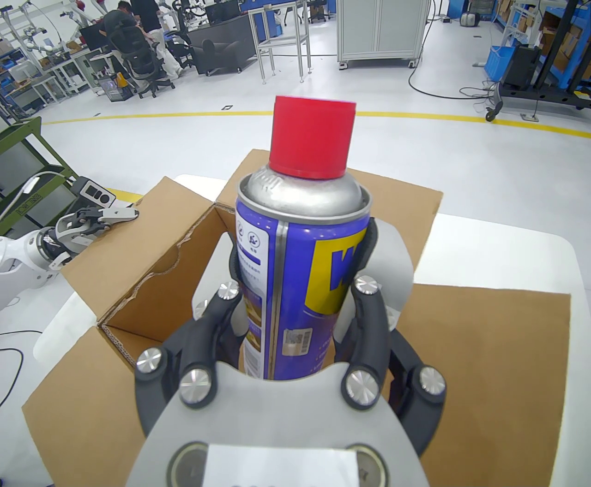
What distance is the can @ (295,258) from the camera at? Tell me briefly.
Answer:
Approximately 8.8 centimetres.
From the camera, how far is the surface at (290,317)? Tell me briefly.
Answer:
The camera is 10.1 centimetres from the surface at (290,317).
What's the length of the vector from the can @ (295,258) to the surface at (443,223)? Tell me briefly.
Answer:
Looks like 50.5 centimetres.
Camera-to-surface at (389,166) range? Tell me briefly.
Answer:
Maybe 152.8 centimetres.
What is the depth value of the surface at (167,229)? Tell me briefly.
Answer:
About 33.7 centimetres.
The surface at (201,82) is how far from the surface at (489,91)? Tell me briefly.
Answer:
It's about 372.3 centimetres.
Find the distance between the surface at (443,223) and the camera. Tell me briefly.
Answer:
The camera is 45.9 centimetres from the surface at (443,223).
